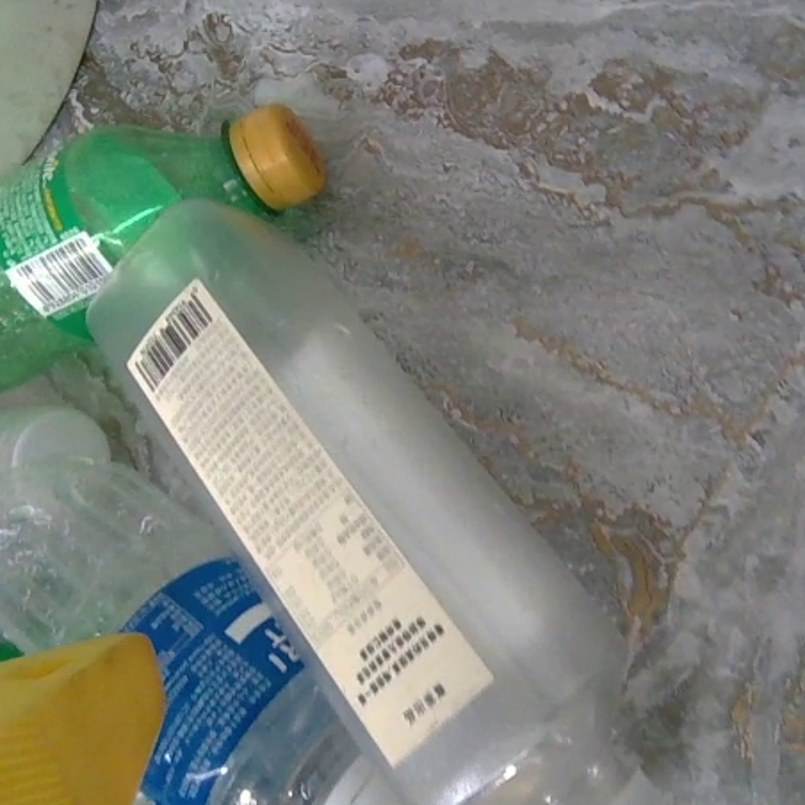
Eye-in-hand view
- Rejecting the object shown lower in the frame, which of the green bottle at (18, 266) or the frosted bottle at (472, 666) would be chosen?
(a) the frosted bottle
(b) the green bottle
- b
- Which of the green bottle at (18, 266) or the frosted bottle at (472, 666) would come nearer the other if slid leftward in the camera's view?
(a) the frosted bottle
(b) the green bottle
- a
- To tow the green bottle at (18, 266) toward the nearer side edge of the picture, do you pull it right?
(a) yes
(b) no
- b
